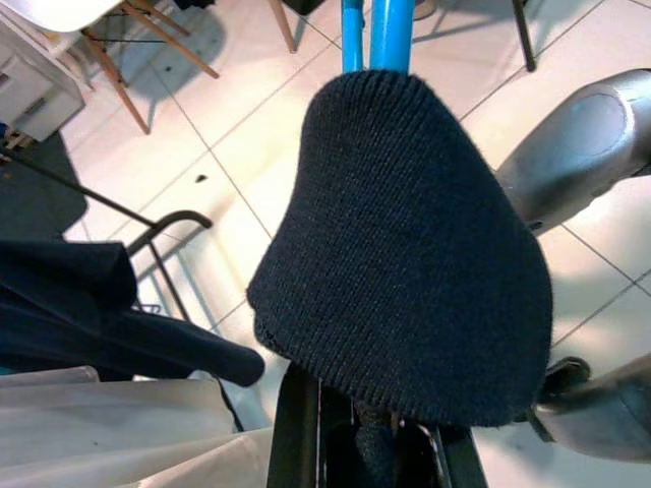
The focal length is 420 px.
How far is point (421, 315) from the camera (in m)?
0.064
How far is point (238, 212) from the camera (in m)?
1.244
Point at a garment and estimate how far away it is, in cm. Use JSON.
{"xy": [407, 254], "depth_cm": 6.4}
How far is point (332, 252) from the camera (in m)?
0.066
